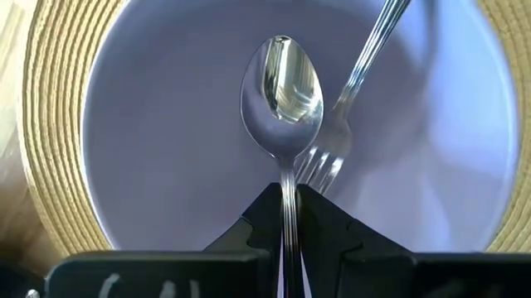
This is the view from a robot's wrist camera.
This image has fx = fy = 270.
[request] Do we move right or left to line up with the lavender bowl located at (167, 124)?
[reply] Confirmed: left.
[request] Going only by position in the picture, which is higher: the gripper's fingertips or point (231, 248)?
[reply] In the picture, the gripper's fingertips appear higher than point (231, 248).
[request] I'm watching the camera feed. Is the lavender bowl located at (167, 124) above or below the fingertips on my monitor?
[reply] In the picture, the lavender bowl located at (167, 124) is above the fingertips.
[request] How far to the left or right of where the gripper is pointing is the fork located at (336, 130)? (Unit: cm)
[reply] About 2.9 centimeters to the right, I think.
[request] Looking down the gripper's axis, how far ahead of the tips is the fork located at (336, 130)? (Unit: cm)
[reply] Roughly 5.2 centimeters.
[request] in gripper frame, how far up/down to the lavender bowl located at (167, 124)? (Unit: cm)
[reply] Move the gripper 2.1 centimeters up.
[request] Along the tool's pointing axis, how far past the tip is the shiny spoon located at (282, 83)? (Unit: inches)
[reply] About 1.0 inches along the axis.
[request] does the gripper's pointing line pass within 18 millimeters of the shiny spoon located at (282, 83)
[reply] no
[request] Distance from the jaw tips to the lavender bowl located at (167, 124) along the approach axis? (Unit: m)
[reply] 0.039 meters forward.
